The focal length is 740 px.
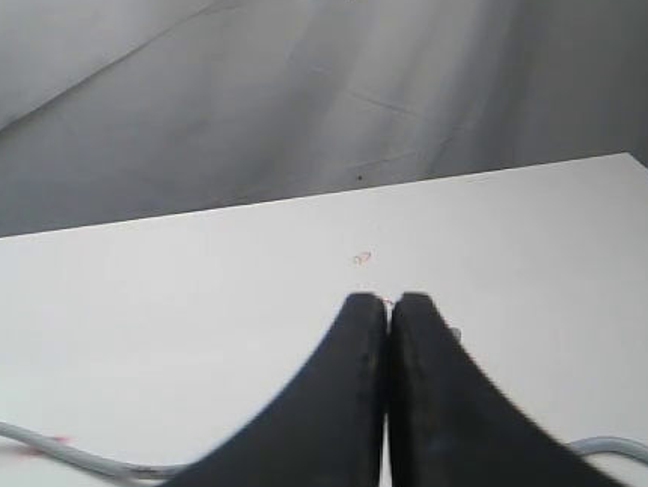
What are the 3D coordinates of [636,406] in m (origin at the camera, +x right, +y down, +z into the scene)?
(0.168, 0.087, 0.400)

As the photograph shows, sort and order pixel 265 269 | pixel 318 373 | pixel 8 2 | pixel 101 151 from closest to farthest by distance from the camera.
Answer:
pixel 318 373 → pixel 265 269 → pixel 8 2 → pixel 101 151

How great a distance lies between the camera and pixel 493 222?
0.599 metres

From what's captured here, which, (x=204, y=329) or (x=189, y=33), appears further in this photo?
(x=189, y=33)

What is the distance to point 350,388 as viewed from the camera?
87mm

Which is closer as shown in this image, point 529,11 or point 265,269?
point 265,269

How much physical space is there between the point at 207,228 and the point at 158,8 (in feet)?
1.040

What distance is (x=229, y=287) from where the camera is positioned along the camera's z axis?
56.4 cm

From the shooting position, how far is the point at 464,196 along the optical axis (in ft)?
2.125

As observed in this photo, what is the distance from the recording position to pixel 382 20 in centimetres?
86.4

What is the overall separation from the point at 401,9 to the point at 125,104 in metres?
0.343

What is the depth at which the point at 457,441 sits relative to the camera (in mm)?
75

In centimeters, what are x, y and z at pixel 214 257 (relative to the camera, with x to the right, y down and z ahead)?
(-8.7, 1.0, 60.9)

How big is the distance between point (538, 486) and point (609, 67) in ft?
3.086

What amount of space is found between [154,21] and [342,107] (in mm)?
240

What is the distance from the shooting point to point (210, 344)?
504mm

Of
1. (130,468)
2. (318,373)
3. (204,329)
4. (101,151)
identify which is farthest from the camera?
(101,151)

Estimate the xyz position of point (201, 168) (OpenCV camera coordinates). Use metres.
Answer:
(-0.151, -0.094, 0.927)

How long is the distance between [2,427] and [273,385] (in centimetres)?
14.9

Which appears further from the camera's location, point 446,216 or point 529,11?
point 529,11

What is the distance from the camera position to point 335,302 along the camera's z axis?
52.7cm

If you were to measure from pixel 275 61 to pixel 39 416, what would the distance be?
529 millimetres

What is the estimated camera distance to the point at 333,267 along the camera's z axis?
570 mm
